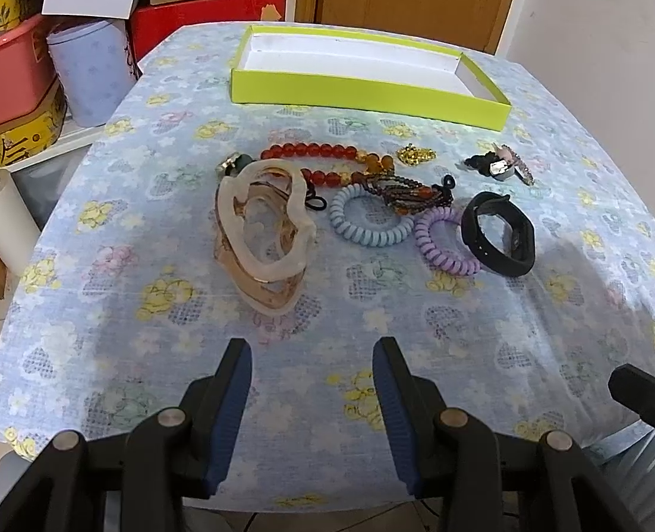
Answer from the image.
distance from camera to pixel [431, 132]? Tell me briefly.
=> About 0.310 m from the camera.
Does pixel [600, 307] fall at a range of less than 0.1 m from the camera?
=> no
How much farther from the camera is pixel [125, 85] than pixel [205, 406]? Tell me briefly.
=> It's 0.597 m farther away.
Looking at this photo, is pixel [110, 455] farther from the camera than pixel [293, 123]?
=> no
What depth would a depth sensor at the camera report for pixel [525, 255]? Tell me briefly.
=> About 0.210 m.
